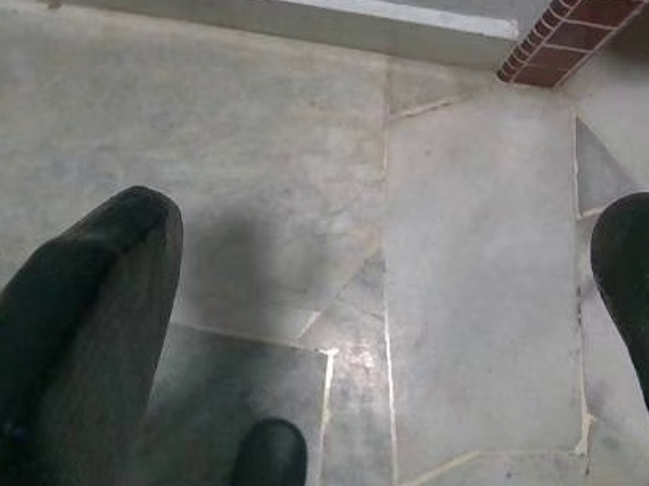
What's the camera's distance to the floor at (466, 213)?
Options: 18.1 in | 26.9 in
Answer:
26.9 in
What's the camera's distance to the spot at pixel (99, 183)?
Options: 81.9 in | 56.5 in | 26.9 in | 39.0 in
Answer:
26.9 in
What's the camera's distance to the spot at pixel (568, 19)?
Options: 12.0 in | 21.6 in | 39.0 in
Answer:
21.6 in
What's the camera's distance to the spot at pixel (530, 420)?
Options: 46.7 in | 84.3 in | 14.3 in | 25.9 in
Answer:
25.9 in
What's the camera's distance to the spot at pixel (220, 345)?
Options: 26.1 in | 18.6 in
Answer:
26.1 in
